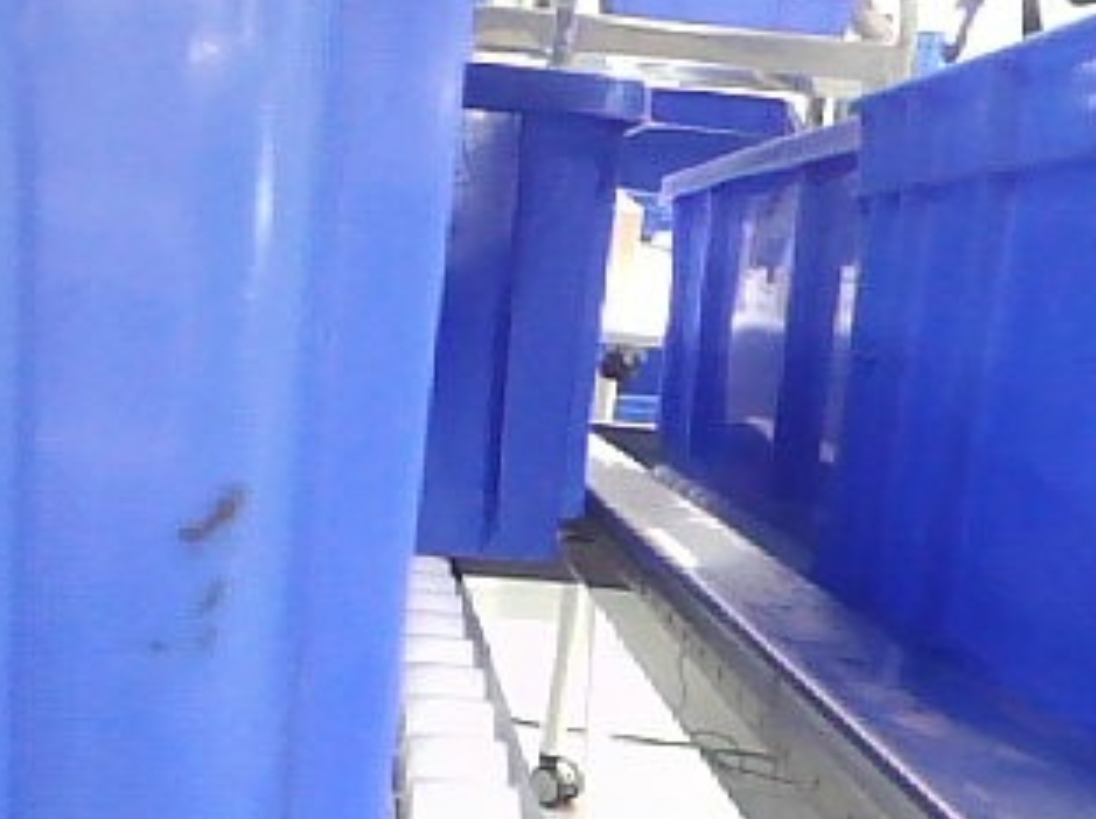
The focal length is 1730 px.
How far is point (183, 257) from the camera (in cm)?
17.5
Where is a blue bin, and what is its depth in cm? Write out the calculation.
Pixel: (540, 138)
Edges: (504, 558), (558, 71)
Size in the image = sqrt((558 - 504)**2 + (558 - 71)**2) = 490 px
Actual size ~ 17.8 cm
Depth = focal length * actual size / size in the image = 1730 * 17.8 / 490 = 62.8 cm
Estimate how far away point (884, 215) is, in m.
0.533
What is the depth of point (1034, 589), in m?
0.400
